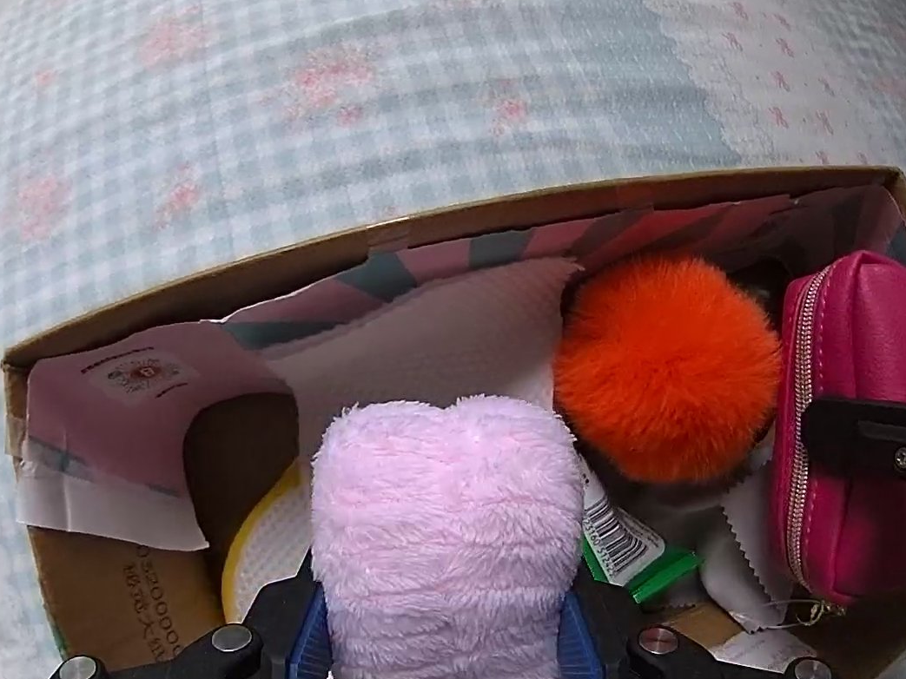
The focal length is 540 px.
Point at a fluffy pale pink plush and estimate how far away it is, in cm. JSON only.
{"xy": [445, 559], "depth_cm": 8.7}
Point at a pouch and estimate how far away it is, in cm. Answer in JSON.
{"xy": [900, 339], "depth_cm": 10.5}
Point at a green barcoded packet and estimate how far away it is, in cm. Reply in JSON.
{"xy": [623, 550], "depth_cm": 16.7}
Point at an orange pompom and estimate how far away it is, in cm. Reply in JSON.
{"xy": [666, 368], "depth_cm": 14.0}
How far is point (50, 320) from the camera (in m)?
0.204
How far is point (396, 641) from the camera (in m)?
0.088
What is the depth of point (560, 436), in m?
0.101
